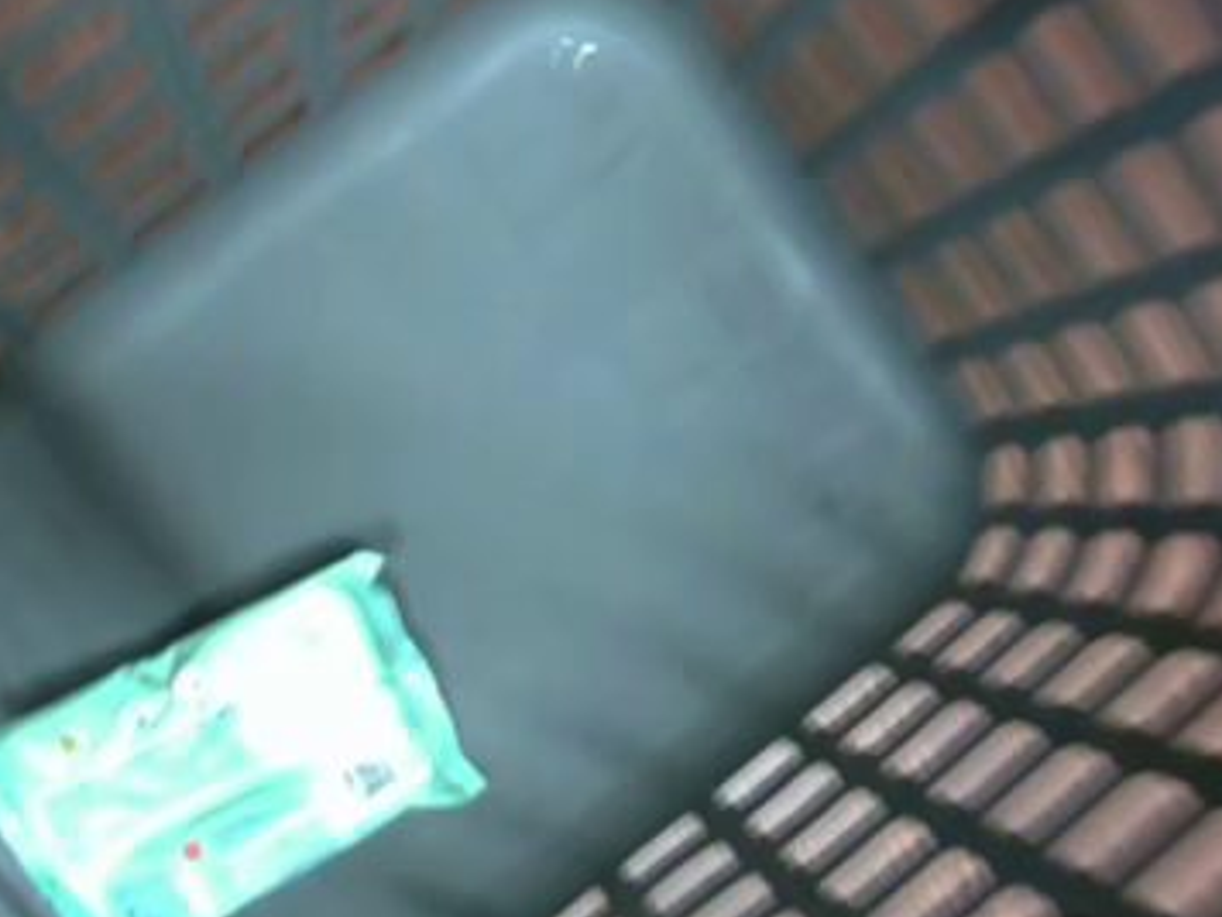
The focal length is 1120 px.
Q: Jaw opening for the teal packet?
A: Roughly 7.7 cm.
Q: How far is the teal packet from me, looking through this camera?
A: Roughly 32.2 cm.
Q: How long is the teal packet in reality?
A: Roughly 12.9 cm.
